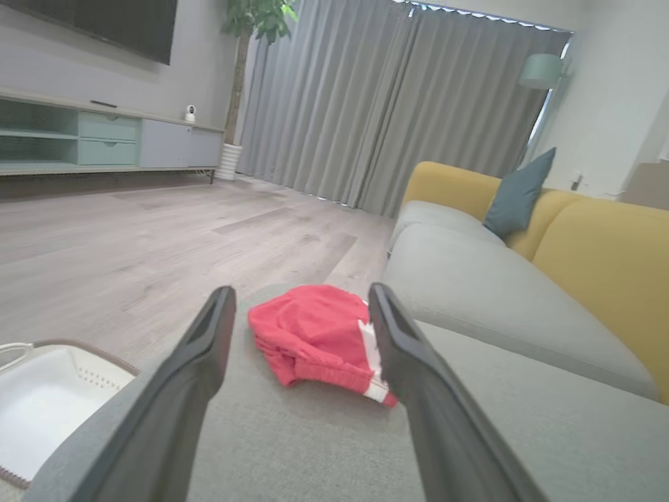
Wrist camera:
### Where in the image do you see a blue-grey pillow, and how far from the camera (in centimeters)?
<516, 195>, 193.4 centimetres

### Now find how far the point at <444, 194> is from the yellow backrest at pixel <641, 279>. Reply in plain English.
The actual distance between the yellow backrest at pixel <641, 279> and the point at <444, 194> is close to 205.3 centimetres.

